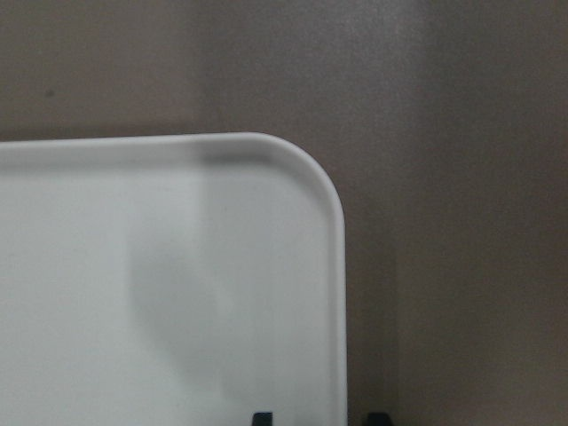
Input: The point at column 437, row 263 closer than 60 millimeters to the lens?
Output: No.
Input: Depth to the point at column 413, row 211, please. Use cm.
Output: 15.3 centimeters.
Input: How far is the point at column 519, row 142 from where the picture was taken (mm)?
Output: 149 millimeters.
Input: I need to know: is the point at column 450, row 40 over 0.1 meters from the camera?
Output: Yes.
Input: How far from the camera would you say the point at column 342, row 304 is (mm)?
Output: 149 millimeters.
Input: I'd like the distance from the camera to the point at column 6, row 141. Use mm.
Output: 169 millimeters.
